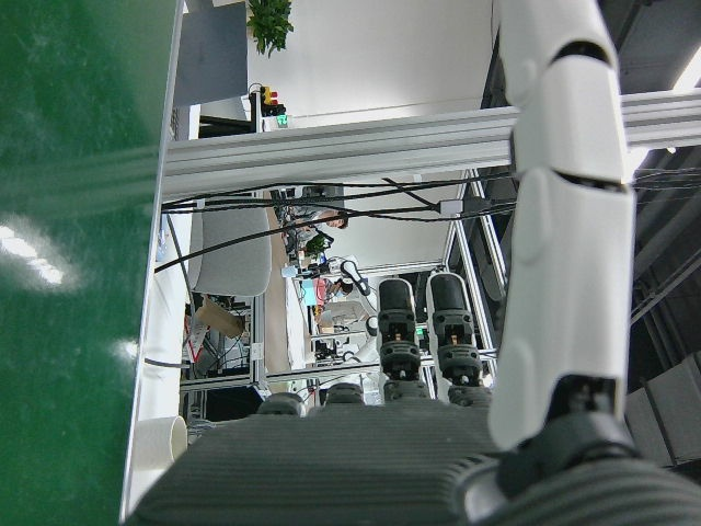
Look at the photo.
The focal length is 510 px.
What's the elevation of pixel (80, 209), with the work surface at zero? Pixel (80, 209) is 0.0 inches above the work surface.
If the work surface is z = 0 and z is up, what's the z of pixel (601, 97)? Pixel (601, 97) is 6.1 inches above the work surface.
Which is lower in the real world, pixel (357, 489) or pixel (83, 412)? Of pixel (357, 489) and pixel (83, 412), pixel (83, 412) is lower.
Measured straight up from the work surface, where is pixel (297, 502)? Measured up from the work surface, pixel (297, 502) is at 4.2 inches.
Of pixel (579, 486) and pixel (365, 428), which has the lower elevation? Of pixel (579, 486) and pixel (365, 428), pixel (365, 428) is lower.
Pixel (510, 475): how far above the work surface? Measured up from the work surface, pixel (510, 475) is at 5.4 inches.
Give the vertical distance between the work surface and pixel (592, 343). Relative to the work surface, the height of pixel (592, 343) is 5.7 inches.
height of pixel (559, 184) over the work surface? Measured up from the work surface, pixel (559, 184) is at 5.7 inches.
